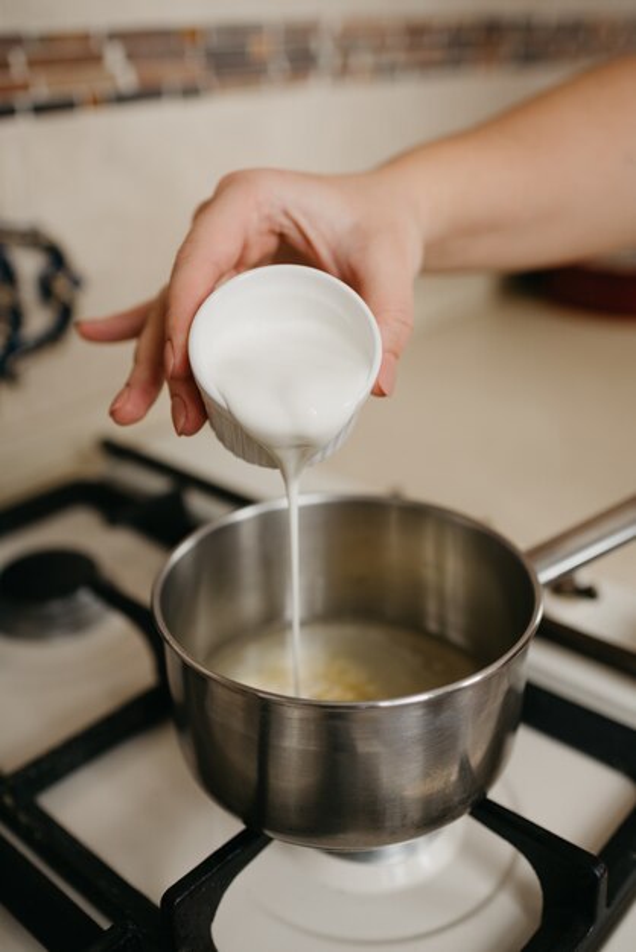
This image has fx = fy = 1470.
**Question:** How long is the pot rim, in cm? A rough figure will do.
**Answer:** 16 cm.

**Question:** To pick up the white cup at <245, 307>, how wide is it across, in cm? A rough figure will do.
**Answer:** 7 cm.

